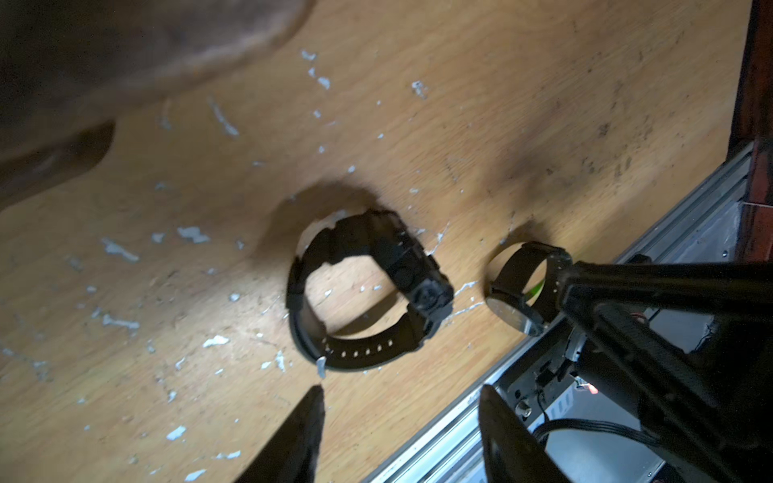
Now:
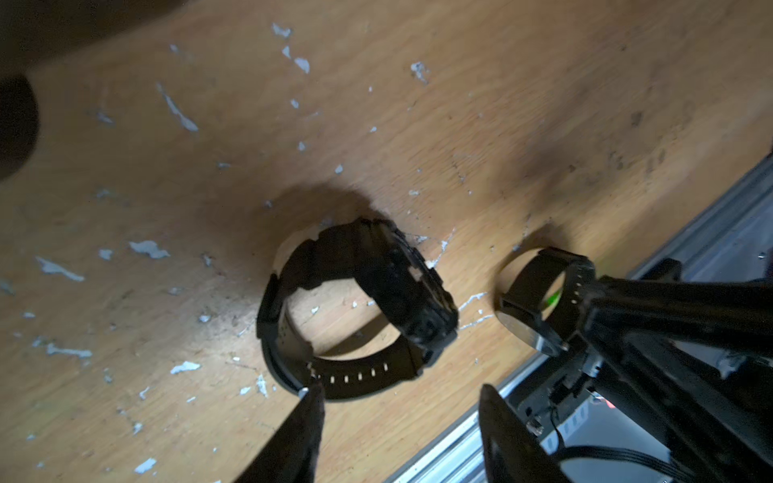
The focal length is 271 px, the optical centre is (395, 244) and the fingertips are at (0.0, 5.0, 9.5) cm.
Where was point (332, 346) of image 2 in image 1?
[342, 326]
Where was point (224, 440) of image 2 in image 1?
[245, 412]
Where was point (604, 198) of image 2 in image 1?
[579, 198]
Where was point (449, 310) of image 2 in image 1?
[446, 284]
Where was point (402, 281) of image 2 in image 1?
[408, 257]
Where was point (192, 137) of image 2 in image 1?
[233, 140]
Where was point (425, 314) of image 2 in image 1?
[427, 284]
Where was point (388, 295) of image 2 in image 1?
[398, 268]
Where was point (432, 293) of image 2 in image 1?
[432, 269]
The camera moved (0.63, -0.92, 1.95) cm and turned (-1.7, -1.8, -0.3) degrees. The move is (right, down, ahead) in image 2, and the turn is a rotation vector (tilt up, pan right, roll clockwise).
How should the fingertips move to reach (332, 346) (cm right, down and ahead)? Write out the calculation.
In image 1: (342, 326)
Lens distortion: small
With the camera's turn undone = (342, 326) rotated by (1.7, 1.8, 0.3) degrees = (351, 317)
Disparity in y = 317 - 346 = -29 px
Pixels from centre = 317 - 244 = 73 px
Depth = (focal length * move down - pixels from centre * move ahead) / disparity = (271 * (-0.92) - 73 * 1.95) / (-29) = (-249.32 - 142.35) / (-29) = -391.67 / (-29) = 13.5 cm
Right of the camera: about -3.1 cm
Down from the camera: about 4.7 cm
Offset = (right, down, depth) - fingertips = (-3.1, 4.7, 13.5) - (0.0, 5.0, 9.5) = (-3.1, -0.3, 4.0) cm
Between the fingers? no
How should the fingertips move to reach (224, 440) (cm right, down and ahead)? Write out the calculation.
In image 1: (245, 412)
Lens distortion: small
With the camera's turn undone = (245, 412) rotated by (1.7, 1.8, 0.3) degrees = (258, 398)
Disparity in y = 398 - 440 = -42 px
Pixels from centre = 398 - 244 = 154 px
Depth = (focal length * move down - pixels from centre * move ahead) / disparity = (271 * (-0.92) - 154 * 1.95) / (-42) = (-249.32 - 300.3) / (-42) = -549.62 / (-42) = 13.1 cm
Right of the camera: about -8.3 cm
Down from the camera: about 8.9 cm
Offset = (right, down, depth) - fingertips = (-8.3, 8.9, 13.1) - (0.0, 5.0, 9.5) = (-8.3, 3.9, 3.6) cm
Between the fingers? no
